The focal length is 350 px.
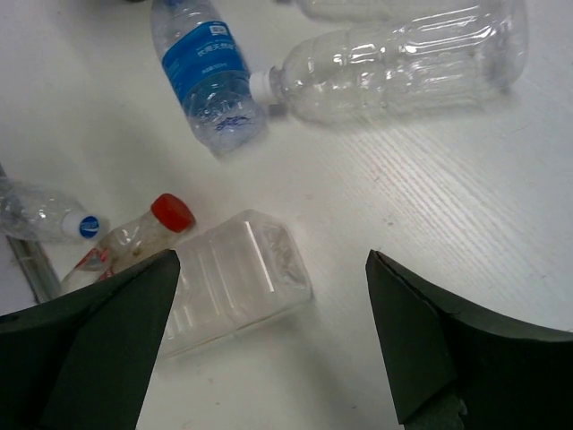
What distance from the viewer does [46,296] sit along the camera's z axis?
43.4 centimetres

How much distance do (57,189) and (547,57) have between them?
533 millimetres

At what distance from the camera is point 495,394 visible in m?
0.061

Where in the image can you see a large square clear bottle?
[233, 278]

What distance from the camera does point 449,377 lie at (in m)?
0.075

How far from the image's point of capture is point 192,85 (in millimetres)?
322

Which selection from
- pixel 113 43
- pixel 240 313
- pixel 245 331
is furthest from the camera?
pixel 113 43

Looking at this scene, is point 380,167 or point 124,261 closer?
point 380,167

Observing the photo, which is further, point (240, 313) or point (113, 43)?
point (113, 43)

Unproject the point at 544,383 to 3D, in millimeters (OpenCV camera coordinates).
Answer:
(39, 25, 52)

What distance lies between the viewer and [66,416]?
7.8 cm

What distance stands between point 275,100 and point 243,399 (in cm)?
27.9

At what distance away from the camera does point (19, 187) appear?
472mm

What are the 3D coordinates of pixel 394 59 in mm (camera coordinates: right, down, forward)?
(96, -143, 311)

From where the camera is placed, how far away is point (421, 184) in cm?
29.2

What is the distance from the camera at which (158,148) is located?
393mm

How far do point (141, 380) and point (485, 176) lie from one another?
0.902 feet

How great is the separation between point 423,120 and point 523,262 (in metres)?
0.136

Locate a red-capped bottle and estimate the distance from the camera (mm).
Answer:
[134, 238], 348 mm

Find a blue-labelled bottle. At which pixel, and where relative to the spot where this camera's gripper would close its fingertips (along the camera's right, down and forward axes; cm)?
(206, 73), offset (-6.7, -15.1, 17.0)
